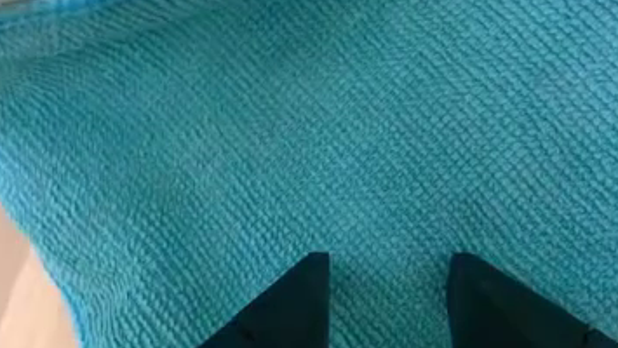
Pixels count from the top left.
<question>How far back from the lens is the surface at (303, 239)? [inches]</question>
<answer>4.5 inches from the camera.</answer>
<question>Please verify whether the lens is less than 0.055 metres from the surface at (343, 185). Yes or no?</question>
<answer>no</answer>
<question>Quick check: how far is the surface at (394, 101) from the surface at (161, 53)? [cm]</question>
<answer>That's roughly 5.2 centimetres.</answer>
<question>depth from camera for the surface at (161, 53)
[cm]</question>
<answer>About 12.5 centimetres from the camera.</answer>
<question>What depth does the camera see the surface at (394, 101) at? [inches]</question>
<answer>It's 4.5 inches away.</answer>
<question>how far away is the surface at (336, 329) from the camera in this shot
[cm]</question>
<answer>I'd say 10.8 centimetres.</answer>
